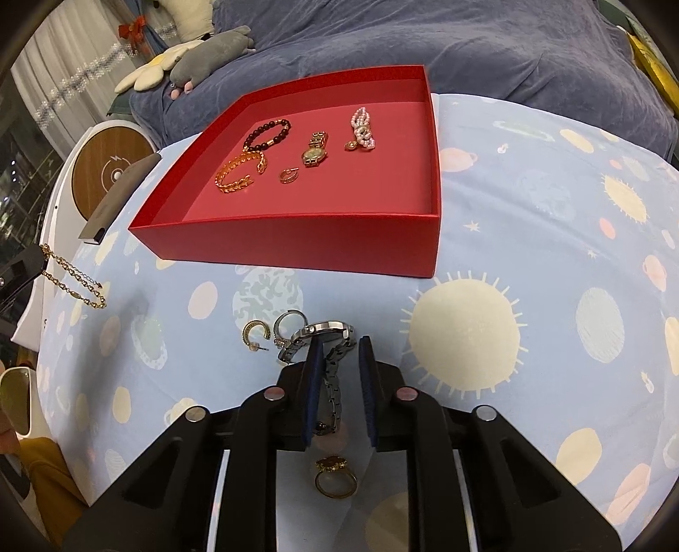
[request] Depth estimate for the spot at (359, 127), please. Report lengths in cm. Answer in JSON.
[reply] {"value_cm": 21.6}
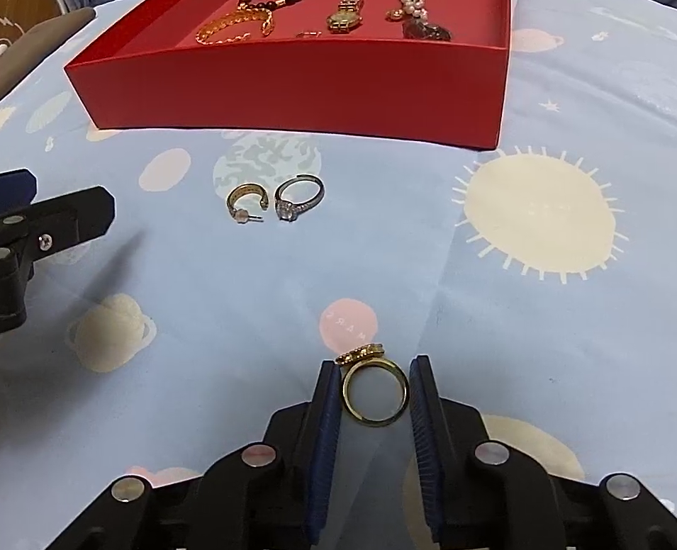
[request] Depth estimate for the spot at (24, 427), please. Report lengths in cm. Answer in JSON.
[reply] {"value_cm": 13.4}
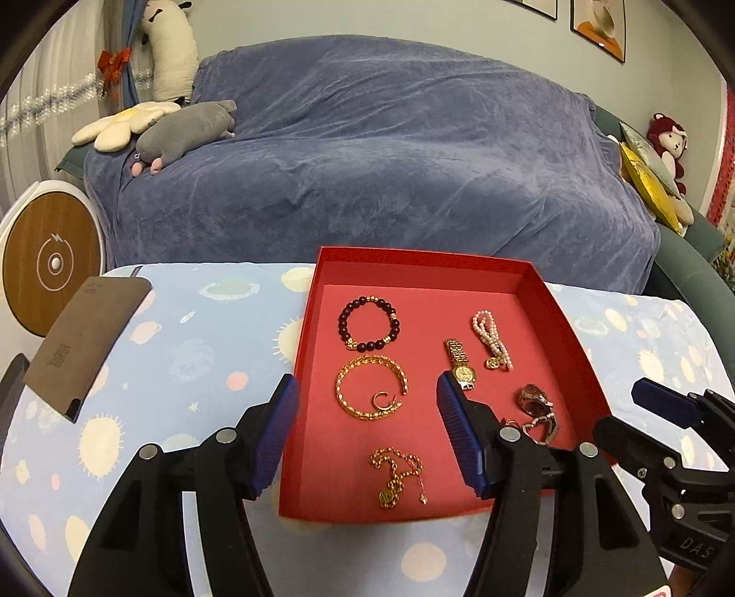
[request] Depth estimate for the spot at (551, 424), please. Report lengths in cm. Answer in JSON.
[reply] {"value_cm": 19.1}
